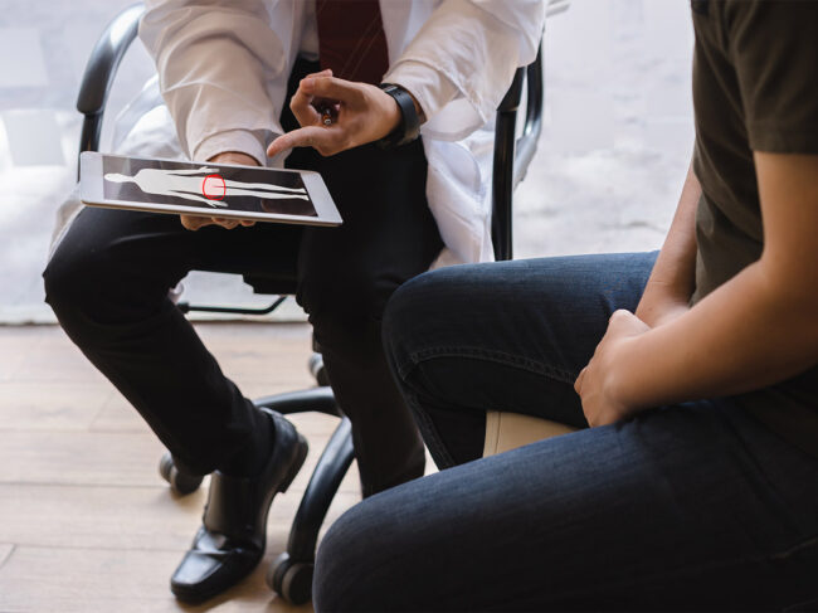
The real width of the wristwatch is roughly four centimetres.
